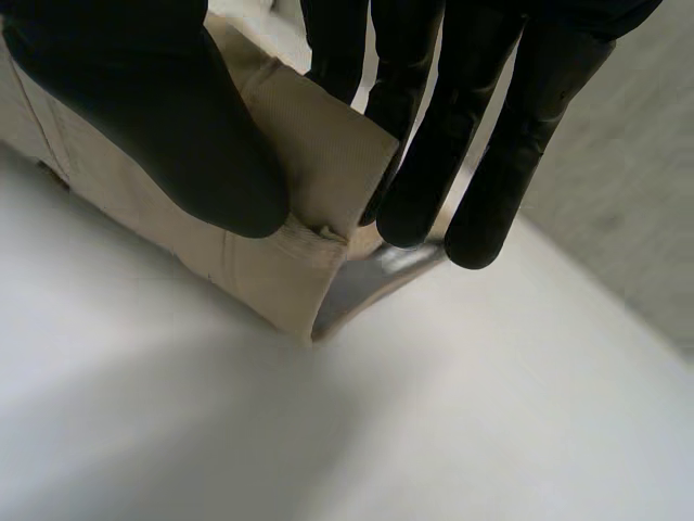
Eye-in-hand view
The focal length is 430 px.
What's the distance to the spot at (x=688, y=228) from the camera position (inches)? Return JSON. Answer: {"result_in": 21.2}
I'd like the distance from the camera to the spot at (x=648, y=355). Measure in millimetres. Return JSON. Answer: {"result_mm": 527}
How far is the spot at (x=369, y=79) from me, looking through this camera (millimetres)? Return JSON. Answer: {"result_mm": 796}
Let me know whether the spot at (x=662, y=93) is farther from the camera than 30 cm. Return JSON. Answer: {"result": true}
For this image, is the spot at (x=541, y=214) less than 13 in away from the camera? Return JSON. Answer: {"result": false}
